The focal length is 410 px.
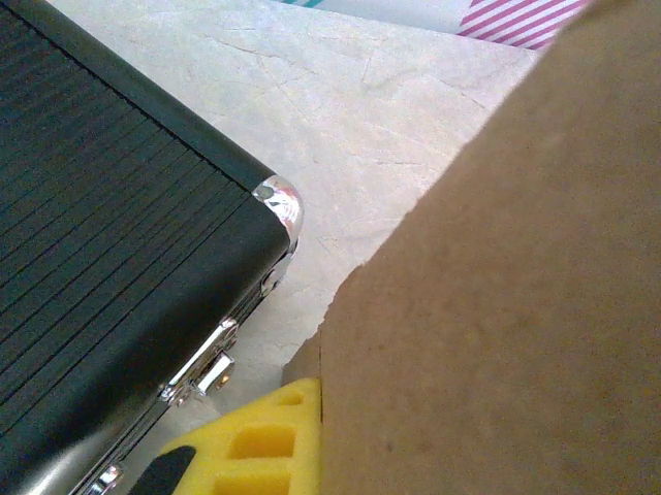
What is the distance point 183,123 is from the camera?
0.112 m

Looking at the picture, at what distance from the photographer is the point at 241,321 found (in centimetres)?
13.4

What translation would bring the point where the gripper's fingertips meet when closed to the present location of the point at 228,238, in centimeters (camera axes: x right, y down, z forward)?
(-2.5, -3.8, 1.0)

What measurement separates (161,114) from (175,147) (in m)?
0.011

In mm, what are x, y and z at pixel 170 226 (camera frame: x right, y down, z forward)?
(-38, -6, 99)

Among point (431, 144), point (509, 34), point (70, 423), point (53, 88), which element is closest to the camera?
point (70, 423)

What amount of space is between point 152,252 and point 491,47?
256mm

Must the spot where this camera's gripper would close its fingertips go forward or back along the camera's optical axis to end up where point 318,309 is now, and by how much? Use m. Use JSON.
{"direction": "forward", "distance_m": 0.075}

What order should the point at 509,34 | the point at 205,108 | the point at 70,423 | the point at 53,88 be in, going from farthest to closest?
the point at 509,34, the point at 205,108, the point at 53,88, the point at 70,423

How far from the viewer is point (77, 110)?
0.106 m

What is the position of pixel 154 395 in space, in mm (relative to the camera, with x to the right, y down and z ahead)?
(-40, 35, 95)

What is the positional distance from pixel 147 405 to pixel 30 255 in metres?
0.043

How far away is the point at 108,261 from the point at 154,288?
12 mm

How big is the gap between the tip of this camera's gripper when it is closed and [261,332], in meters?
0.072

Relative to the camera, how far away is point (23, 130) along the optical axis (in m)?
0.101

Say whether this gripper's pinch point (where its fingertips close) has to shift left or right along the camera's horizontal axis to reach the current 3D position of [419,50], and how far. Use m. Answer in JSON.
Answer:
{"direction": "right", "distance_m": 0.057}

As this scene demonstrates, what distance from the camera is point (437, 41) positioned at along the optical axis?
0.251 metres

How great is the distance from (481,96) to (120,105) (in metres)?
0.204

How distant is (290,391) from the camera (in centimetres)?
8.2

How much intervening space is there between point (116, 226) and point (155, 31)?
0.161 m

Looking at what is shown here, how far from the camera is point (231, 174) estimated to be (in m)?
0.109

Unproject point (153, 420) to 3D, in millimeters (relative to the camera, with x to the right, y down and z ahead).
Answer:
(-48, 48, 113)

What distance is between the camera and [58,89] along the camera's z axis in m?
0.108

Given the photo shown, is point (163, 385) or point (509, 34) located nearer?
point (163, 385)

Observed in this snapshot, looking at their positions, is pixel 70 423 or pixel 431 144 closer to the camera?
pixel 70 423

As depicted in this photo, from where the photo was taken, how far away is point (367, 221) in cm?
18.9

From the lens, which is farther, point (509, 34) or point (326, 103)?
point (509, 34)
